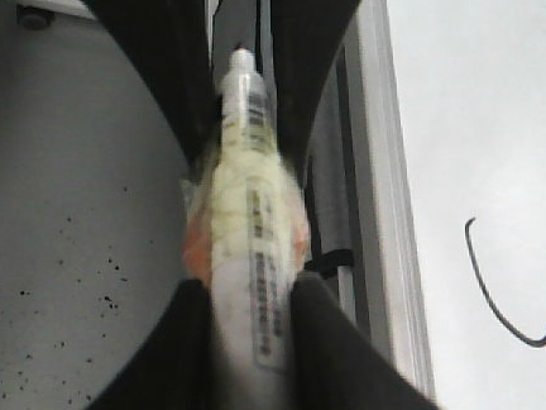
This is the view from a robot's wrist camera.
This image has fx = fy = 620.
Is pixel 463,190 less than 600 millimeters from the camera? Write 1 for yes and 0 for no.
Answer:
1
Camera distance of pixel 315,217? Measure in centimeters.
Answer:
Close to 47.4 centimeters.
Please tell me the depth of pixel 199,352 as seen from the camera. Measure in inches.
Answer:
The depth is 3.6 inches.
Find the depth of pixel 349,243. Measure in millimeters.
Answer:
Roughly 439 millimeters.
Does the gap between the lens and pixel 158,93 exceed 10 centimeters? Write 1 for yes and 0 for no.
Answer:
1
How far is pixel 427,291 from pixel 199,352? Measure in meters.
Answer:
Just about 0.243 meters.
